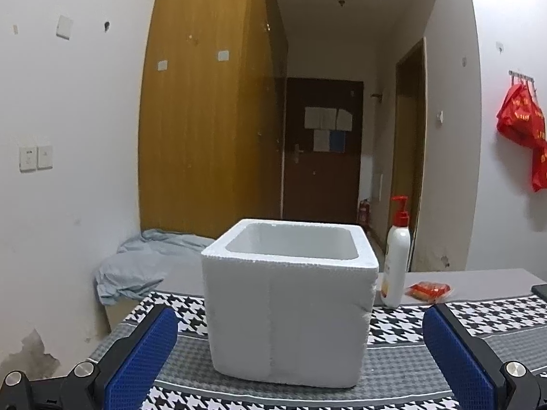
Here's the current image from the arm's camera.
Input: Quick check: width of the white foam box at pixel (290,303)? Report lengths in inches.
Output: ~7 inches
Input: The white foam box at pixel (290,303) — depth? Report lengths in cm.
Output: ~29 centimetres
